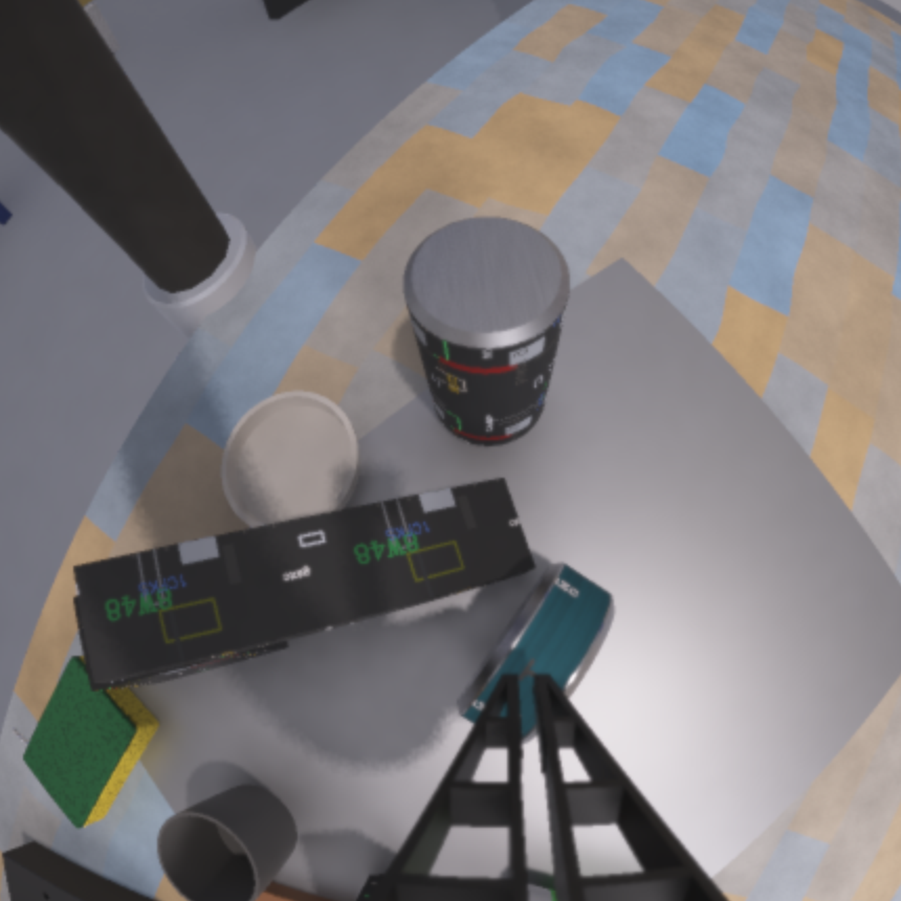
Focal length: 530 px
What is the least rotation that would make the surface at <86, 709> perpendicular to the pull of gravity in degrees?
0°
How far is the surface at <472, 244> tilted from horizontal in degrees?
0°
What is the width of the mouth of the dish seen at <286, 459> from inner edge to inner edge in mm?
78 mm
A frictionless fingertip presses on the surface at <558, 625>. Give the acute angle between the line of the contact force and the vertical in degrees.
21°
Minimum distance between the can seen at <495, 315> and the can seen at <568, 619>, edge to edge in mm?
75 mm
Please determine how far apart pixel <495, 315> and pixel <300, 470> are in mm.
166 mm
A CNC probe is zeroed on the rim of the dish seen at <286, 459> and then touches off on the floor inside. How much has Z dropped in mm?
12 mm
